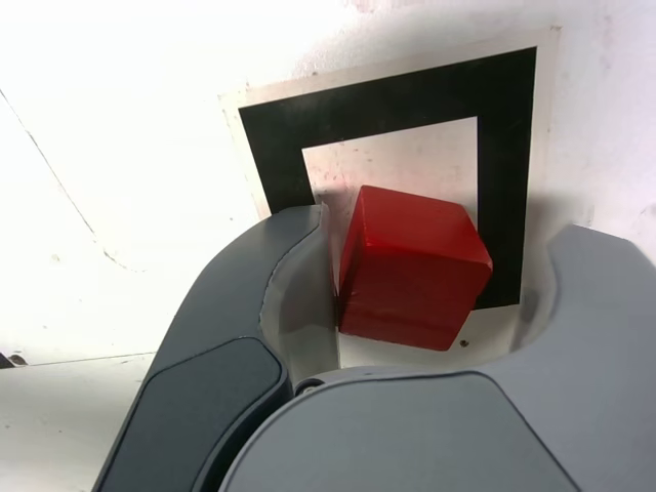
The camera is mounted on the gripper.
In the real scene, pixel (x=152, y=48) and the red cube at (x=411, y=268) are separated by 10.8 centimeters, point to point.
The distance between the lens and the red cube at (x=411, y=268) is 12.1 centimeters.
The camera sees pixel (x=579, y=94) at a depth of 13.0 centimeters.
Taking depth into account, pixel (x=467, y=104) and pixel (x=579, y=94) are 3.6 centimeters apart.
